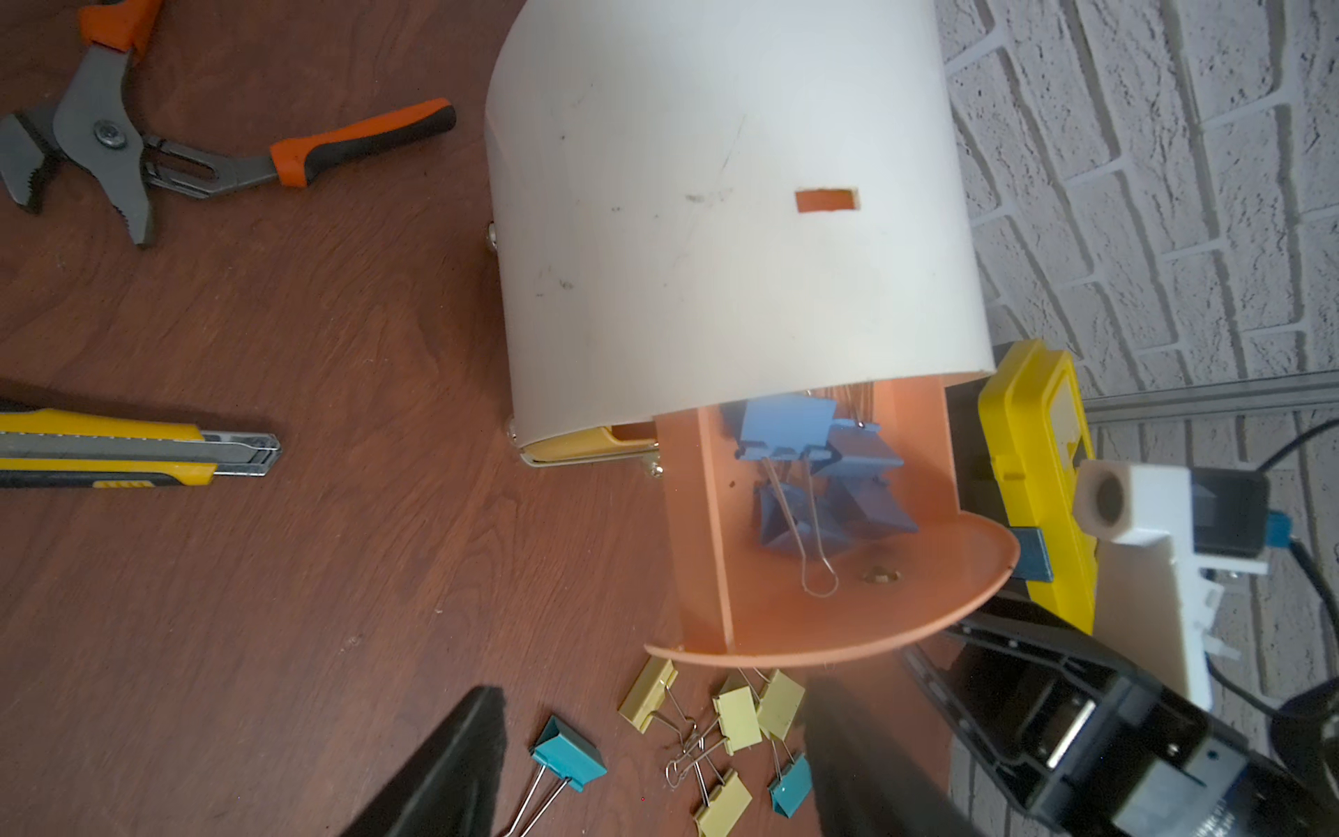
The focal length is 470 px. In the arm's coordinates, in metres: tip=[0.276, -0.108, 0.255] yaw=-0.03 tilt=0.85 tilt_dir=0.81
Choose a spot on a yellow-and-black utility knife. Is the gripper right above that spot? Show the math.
Yellow-and-black utility knife: pixel (155, 460)
Where the gripper would land: (417, 560)
Error right in the image ≈ -0.115 m
Error up in the image ≈ 0.054 m
Image right, in the arm's axes = (cos(yaw), sin(yaw)) = (cos(-0.03), sin(-0.03)) = (1.000, -0.030)
Image up, in the arm's axes = (-sin(yaw), cos(yaw)) = (0.030, 1.000)
Move = error right × image right + error up × image up = -0.115 × (1.000, -0.030) + 0.054 × (0.030, 1.000) = (-0.113, 0.057) m
Target = tip + move = (0.276, -0.108) + (-0.113, 0.057) = (0.163, -0.051) m
Length of the move = √((-0.113)² + 0.057²) = 0.127 m
Lined up (within 0.02 m)? 0.127 ≥ 0.02, so no
